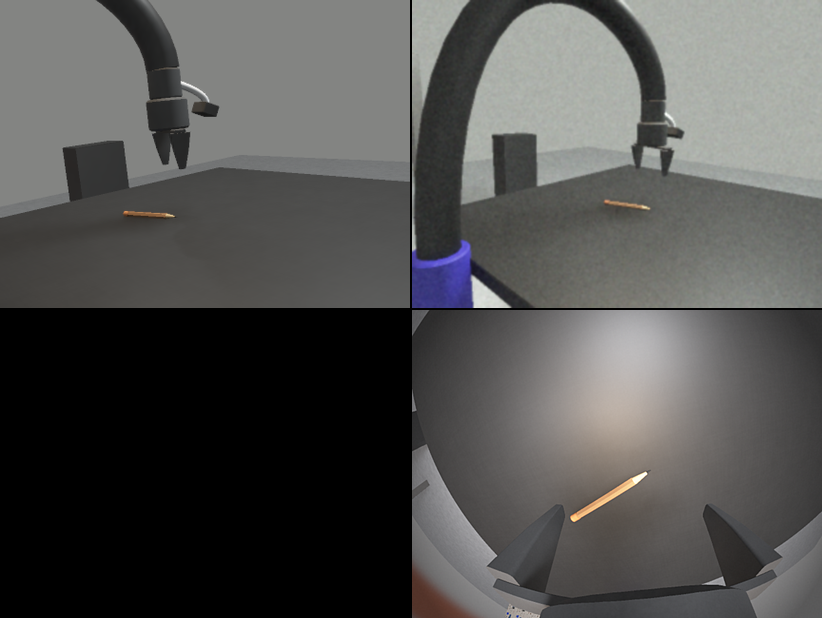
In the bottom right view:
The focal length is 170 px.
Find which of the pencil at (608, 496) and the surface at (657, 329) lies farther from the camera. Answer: the pencil at (608, 496)
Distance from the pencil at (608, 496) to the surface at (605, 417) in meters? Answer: 0.097 m
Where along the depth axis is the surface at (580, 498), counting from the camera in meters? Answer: 0.226 m
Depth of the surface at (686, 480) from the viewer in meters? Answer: 0.214 m
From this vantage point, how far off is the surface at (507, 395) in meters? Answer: 0.170 m
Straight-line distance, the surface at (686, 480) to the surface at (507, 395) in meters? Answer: 0.257 m
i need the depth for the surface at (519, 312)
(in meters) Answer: 0.125 m
